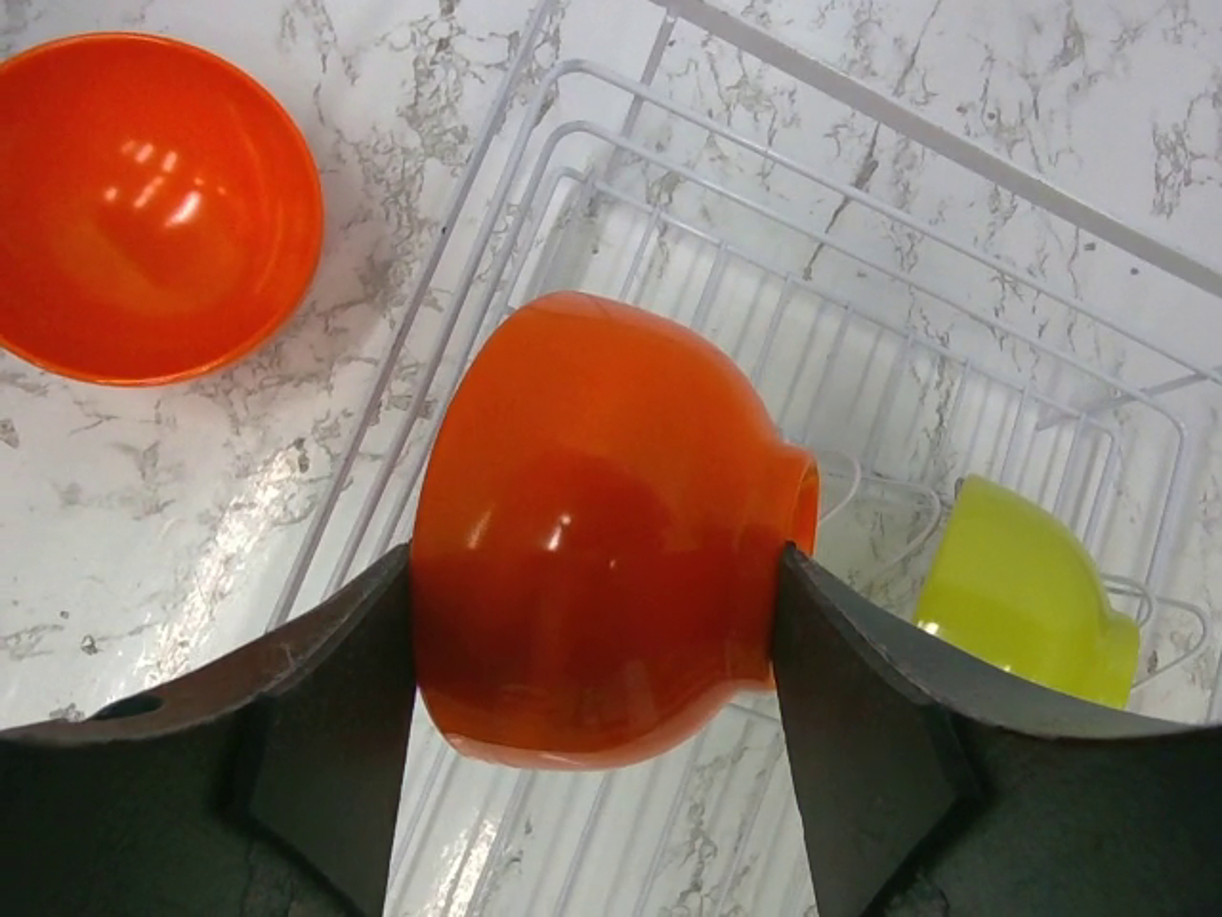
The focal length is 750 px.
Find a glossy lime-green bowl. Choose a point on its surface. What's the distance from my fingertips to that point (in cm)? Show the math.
Where the fingertips would meet: pixel (598, 564), depth ≈ 14.9 cm
Glossy lime-green bowl: pixel (1012, 593), depth ≈ 21.5 cm
Forward = object depth - fingertip depth = 21.5 - 14.9 = 6.6 cm
Right of the fingertips ≈ 12.0 cm
Down from the fingertips ≈ 1.8 cm
Total distance = sqrt(forward^2 + right^2 + down^2) = sqrt(6.6^2 + 12.0^2 + 1.8^2) = 13.8 cm
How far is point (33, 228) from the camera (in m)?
0.24
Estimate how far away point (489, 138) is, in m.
0.31
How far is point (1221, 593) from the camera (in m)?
0.36
